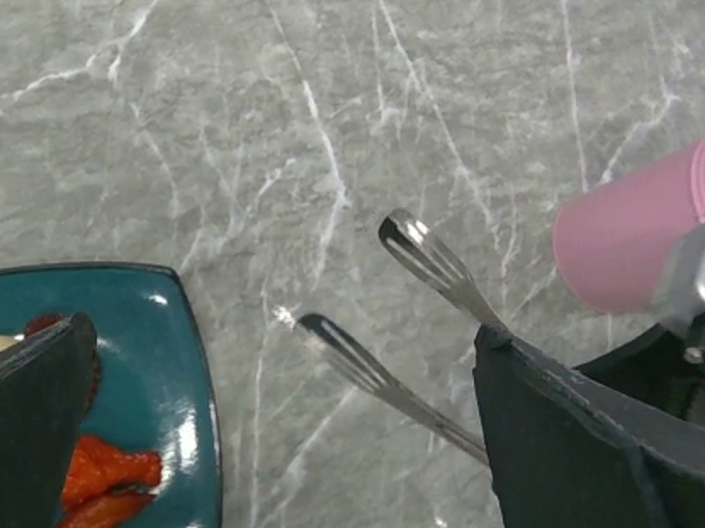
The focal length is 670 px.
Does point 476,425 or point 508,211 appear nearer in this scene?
point 476,425

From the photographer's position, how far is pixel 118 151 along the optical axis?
43.0cm

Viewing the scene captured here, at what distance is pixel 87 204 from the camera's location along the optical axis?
0.41 meters

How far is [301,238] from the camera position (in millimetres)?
470

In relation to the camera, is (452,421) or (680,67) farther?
(680,67)

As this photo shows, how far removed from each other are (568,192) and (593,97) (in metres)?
0.11

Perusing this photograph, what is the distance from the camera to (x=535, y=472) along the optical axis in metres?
0.11

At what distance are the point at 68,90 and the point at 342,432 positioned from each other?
0.954 ft

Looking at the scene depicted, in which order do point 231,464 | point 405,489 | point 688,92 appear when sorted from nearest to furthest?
1. point 231,464
2. point 405,489
3. point 688,92

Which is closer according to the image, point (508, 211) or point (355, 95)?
point (355, 95)

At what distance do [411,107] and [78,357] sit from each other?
439 millimetres

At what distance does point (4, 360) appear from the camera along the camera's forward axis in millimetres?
112

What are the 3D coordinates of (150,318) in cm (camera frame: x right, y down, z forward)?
(-12.2, 3.3, 39.3)

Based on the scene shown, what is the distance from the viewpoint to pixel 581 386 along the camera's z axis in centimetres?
10.9

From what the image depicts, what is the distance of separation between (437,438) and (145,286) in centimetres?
23.0

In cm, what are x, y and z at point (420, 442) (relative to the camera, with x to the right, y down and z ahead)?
(4.7, 12.4, 46.9)

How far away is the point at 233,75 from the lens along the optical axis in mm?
479

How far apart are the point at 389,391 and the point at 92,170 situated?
250 mm

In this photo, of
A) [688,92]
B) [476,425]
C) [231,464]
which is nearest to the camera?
[231,464]

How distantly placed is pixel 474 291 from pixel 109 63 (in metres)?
0.31

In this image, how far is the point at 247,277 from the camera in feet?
1.46

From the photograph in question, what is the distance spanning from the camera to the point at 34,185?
40.2 centimetres

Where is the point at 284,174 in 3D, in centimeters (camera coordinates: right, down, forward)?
(-4.9, -6.5, 47.7)
